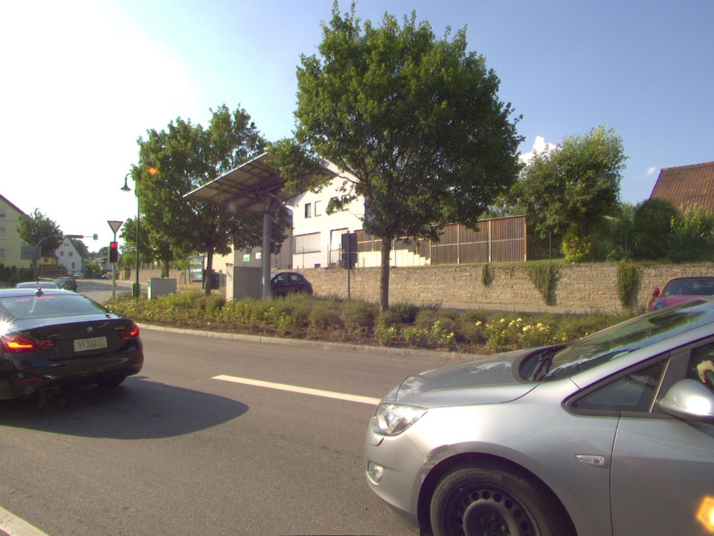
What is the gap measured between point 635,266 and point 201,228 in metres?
18.0

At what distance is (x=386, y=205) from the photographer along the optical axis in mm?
10433

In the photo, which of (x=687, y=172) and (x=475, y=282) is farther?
(x=687, y=172)

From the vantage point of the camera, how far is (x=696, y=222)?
18901 mm

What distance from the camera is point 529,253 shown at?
28077 millimetres

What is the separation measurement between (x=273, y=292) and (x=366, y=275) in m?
13.7

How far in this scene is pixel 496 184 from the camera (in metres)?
9.69

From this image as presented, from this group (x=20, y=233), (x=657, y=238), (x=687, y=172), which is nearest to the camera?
(x=657, y=238)

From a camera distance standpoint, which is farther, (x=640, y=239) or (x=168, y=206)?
(x=640, y=239)

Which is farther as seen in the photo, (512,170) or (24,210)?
(24,210)

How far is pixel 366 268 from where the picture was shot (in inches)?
1192

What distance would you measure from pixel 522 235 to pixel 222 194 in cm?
1715

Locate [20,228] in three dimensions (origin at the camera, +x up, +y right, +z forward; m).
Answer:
(4.65, -41.05, 51.05)

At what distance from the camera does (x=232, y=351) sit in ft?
29.8

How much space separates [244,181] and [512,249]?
55.0ft

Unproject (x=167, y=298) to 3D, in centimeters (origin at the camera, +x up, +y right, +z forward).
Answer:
(-137, -880, 1972)

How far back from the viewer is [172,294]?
19372mm

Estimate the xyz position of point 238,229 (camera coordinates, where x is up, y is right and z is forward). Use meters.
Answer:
(1.72, -5.56, 20.36)

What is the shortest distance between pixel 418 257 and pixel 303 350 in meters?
21.8

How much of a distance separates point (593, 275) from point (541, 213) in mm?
3994

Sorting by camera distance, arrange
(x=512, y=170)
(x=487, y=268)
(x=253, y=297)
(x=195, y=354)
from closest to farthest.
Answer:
(x=195, y=354) → (x=512, y=170) → (x=253, y=297) → (x=487, y=268)

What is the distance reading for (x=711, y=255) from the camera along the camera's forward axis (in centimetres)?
1886

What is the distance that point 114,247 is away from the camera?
934 inches
